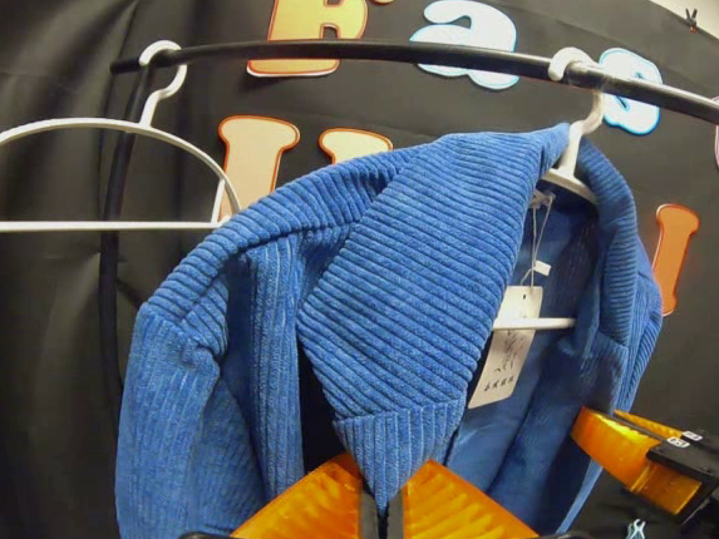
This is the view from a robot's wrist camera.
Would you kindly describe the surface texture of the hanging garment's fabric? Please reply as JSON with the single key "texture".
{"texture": "ribbed"}
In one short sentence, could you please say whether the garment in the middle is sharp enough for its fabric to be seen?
Yes, it is sharp enough for the fabric to be seen clearly.
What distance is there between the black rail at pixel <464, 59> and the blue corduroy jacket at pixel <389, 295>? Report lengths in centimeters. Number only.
18.2
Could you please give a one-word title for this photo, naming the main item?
Jacket
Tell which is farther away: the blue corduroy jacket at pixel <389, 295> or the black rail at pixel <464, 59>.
black rail
